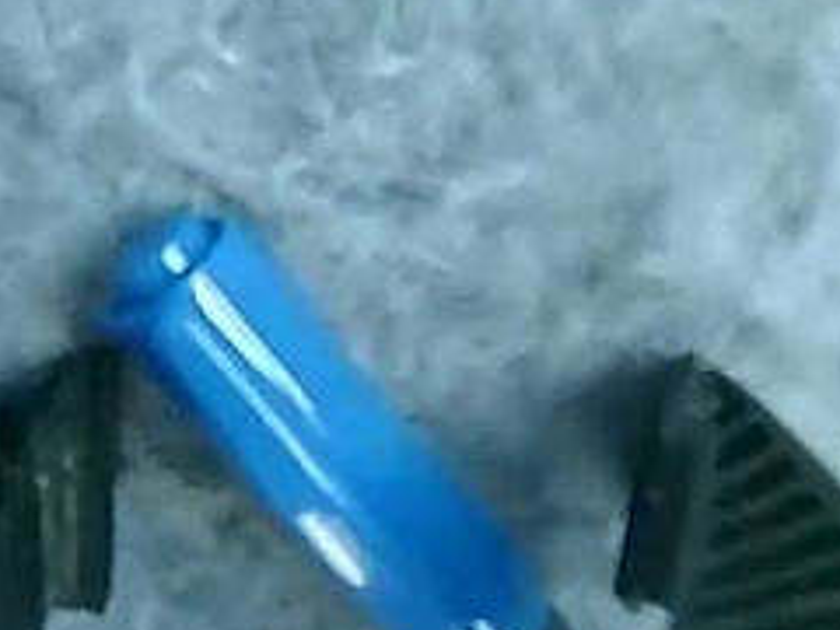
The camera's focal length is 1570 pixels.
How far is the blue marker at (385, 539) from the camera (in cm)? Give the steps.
Physical size ≈ 1.1 cm
Edges: (343, 579), (454, 478)
Size in pixels = √((454 − 343)² + (579 − 478)²) = 150 px
Depth = focal length × physical size ÷ size in pixels = 1570 × 1.1 ÷ 150 = 11.5 cm
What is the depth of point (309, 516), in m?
0.109
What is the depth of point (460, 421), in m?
0.120
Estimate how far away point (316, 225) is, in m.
0.115
